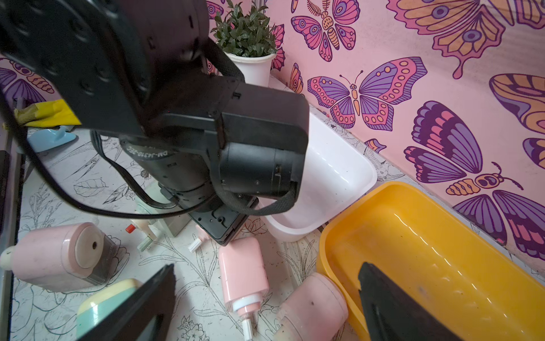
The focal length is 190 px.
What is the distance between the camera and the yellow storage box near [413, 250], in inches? 13.6
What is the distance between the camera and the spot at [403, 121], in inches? 18.7
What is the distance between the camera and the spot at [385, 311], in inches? 3.1
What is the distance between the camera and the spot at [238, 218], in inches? 8.0
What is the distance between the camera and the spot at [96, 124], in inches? 3.7
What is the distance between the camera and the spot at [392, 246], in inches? 13.7
